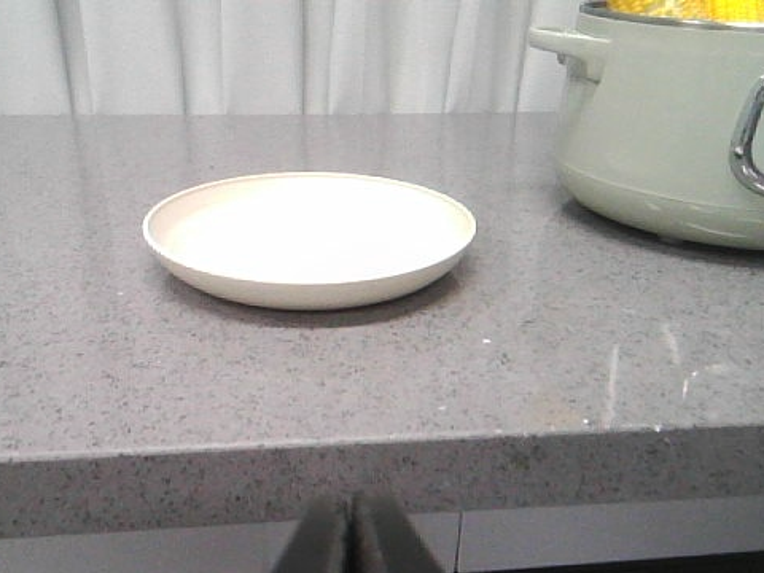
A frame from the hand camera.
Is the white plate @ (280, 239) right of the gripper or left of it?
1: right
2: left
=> 2
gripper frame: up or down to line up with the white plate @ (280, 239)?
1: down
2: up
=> 1
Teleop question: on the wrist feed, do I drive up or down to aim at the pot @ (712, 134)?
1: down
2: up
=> 2
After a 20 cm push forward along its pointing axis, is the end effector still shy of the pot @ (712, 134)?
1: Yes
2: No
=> 1
